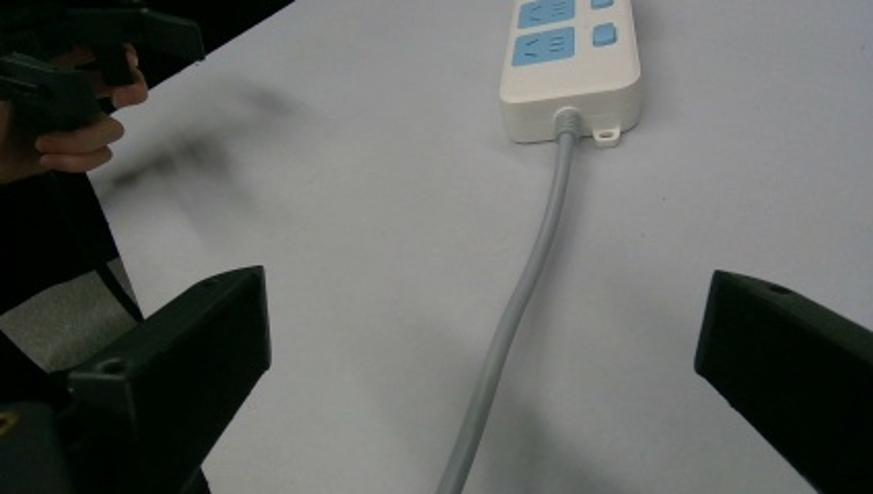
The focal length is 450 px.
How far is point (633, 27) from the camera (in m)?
0.241
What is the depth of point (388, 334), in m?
0.202
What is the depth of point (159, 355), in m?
0.062
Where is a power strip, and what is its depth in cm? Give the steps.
Pixel: (571, 64)
Edge pixels: (503, 73), (639, 73)
Size in the image = 639 - 503 = 136 px
Actual size ≈ 7.0 cm
Depth = focal length × actual size / size in the image = 450 × 7.0 / 136 = 23.2 cm
